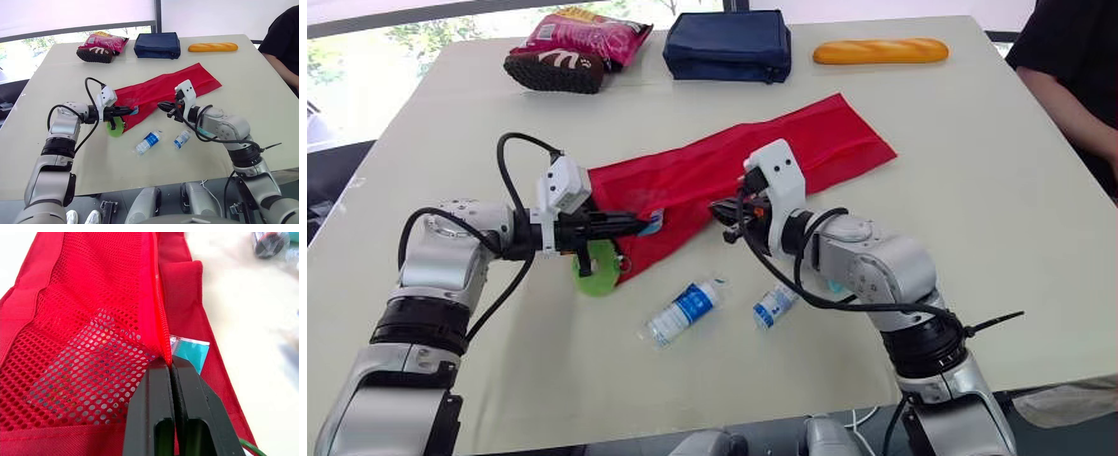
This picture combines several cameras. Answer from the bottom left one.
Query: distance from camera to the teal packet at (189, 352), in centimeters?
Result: Roughly 12.6 cm
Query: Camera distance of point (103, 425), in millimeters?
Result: Roughly 88 mm
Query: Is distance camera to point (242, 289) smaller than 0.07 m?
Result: No
